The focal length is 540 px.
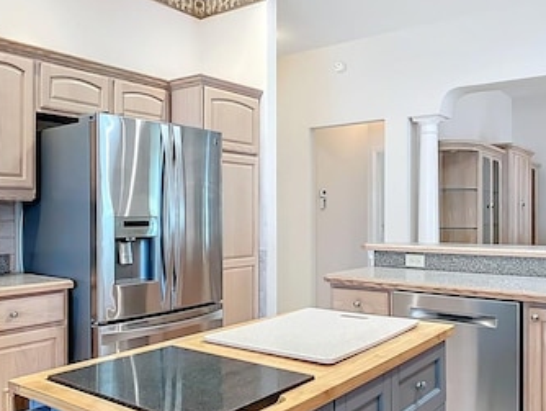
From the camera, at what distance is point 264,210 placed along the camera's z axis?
373 centimetres

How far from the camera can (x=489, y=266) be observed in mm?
3051

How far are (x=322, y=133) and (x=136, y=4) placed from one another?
265 centimetres

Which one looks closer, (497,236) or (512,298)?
(512,298)

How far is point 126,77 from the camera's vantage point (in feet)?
11.0

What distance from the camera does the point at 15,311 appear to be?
250 centimetres

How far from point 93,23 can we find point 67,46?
0.87 feet

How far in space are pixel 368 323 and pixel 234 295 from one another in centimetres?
199

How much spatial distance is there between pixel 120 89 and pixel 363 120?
239 cm

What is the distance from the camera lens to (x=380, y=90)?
4.84 meters

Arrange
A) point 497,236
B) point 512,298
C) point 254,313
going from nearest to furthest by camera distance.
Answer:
point 512,298
point 254,313
point 497,236

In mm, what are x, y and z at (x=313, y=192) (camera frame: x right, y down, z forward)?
(392, -130, 5384)

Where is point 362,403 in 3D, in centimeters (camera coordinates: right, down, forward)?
(20, 44, 120)

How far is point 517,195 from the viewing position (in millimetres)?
6391

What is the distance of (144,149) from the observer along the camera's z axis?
2800mm

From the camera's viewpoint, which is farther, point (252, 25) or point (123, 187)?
point (252, 25)

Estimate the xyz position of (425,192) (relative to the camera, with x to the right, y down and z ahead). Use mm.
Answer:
(1304, -112, 4674)

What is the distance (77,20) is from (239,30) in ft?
3.72

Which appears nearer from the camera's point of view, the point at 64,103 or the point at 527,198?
the point at 64,103

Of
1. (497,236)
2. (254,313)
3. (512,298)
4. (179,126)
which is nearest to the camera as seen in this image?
(512,298)

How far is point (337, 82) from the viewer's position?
16.7 ft

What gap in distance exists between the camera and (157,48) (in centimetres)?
390

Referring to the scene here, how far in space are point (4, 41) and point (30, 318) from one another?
54.7 inches
